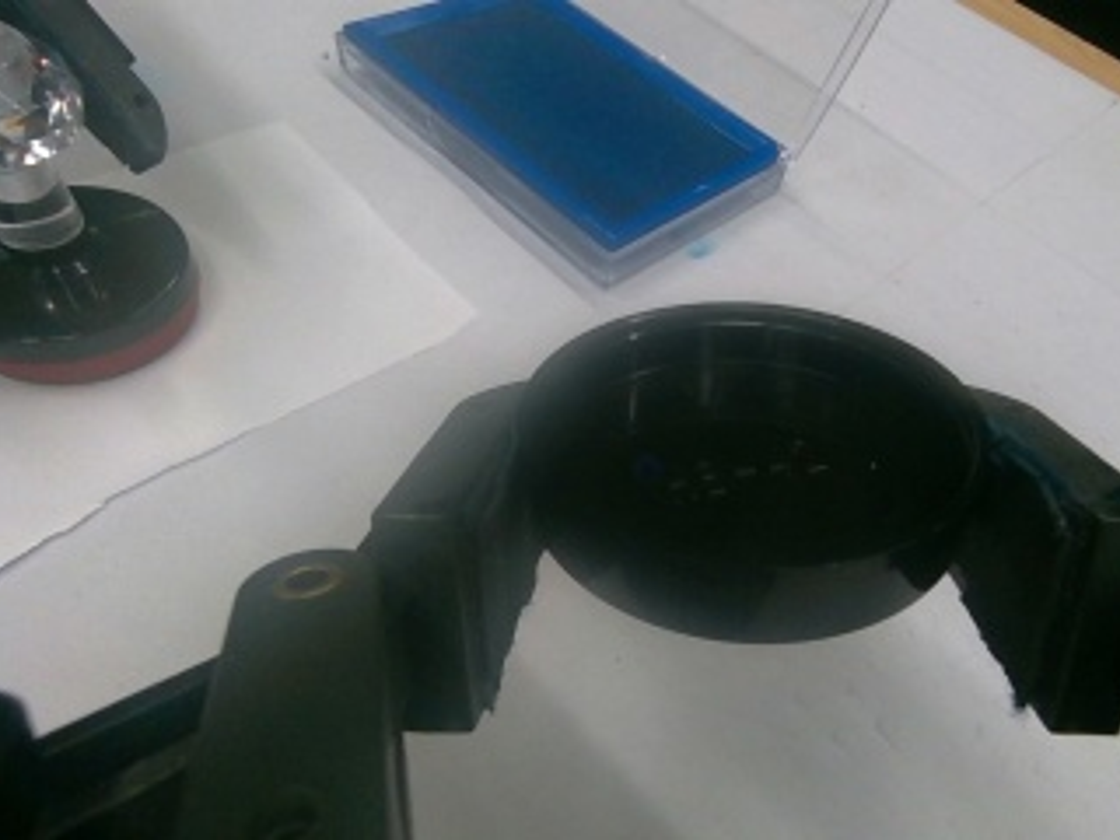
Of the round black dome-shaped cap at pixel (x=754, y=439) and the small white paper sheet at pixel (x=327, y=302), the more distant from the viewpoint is the small white paper sheet.
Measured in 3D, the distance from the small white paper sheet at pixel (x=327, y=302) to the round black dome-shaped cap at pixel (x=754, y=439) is 0.145 m.
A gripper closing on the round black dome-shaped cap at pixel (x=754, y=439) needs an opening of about 0.052 m.
